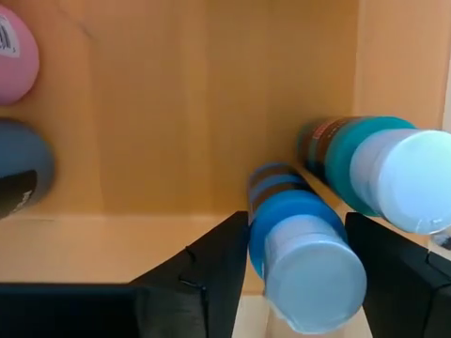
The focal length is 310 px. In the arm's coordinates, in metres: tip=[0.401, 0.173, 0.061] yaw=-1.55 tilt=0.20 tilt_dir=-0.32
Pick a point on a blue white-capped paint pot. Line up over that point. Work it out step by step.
Blue white-capped paint pot: at (302, 246)
Where the gripper would land: (295, 225)
Gap right in the image ≈ -0.004 m
Gap up in the image ≈ 0.007 m, ignoring height (the point only appears below the landing spot because of the viewpoint)
Image right, in the arm's axes = (cos(yaw), sin(yaw)) = (cos(-1.55), sin(-1.55)) = (0.021, -1.000)
Image up, in the arm's axes = (-sin(yaw), cos(yaw)) = (1.000, 0.021)
Move = gap right × image right + gap up × image up = -0.004 × (0.021, -1.000) + 0.007 × (1.000, 0.021) = (0.007, 0.004) m
Target = tip + move = (0.401, 0.173) + (0.007, 0.004) = (0.408, 0.177) m
Length of the move = √(0.007² + 0.004²) = 0.008 m
Lined up before the move (within 0.02 m)? 0.008 < 0.02, so yes
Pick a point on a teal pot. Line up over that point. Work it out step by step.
Teal pot: at (387, 169)
Where the gripper would land: (295, 225)
Gap right in the image ≈ 0.017 m
Gap up in the image ≈ 0.026 m
Image right, in the arm's axes = (cos(yaw), sin(yaw)) = (cos(-1.55), sin(-1.55)) = (0.021, -1.000)
Image up, in the arm's axes = (-sin(yaw), cos(yaw)) = (1.000, 0.021)
Move = gap right × image right + gap up × image up = 0.017 × (0.021, -1.000) + 0.026 × (1.000, 0.021) = (0.026, -0.016) m
Target = tip + move = (0.401, 0.173) + (0.026, -0.016) = (0.427, 0.157) m
Length of the move = √(0.026² + (-0.016)²) = 0.031 m
Lined up before the move (within 0.02 m)? 0.031 ≥ 0.02, so no
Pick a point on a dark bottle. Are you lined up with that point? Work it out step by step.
Dark bottle: at (2, 183)
Where the gripper would land: (295, 225)
Gap right in the image ≈ -0.118 m
Gap up in the image ≈ 0.012 m
Image right, in the arm's axes = (cos(yaw), sin(yaw)) = (cos(-1.55), sin(-1.55)) = (0.021, -1.000)
Image up, in the arm's axes = (-sin(yaw), cos(yaw)) = (1.000, 0.021)
Move = gap right × image right + gap up × image up = -0.118 × (0.021, -1.000) + 0.012 × (1.000, 0.021) = (0.010, 0.118) m
Target = tip + move = (0.401, 0.173) + (0.010, 0.118) = (0.411, 0.291) m
Length of the move = √(0.010² + 0.118²) = 0.118 m
Lined up (within 0.02 m)? 0.118 ≥ 0.02, so no
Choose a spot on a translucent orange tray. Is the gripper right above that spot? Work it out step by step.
Translucent orange tray: at (181, 113)
Where the gripper would land: (295, 225)
Gap right in the image ≈ -0.051 m
Gap up in the image ≈ 0.042 m
Image right, in the arm's axes = (cos(yaw), sin(yaw)) = (cos(-1.55), sin(-1.55)) = (0.021, -1.000)
Image up, in the arm's axes = (-sin(yaw), cos(yaw)) = (1.000, 0.021)
Move = gap right × image right + gap up × image up = -0.051 × (0.021, -1.000) + 0.042 × (1.000, 0.021) = (0.041, 0.052) m
Target = tip + move = (0.401, 0.173) + (0.041, 0.052) = (0.442, 0.225) m
Length of the move = √(0.041² + 0.052²) = 0.066 m
Lined up (within 0.02 m)? 0.066 ≥ 0.02, so no
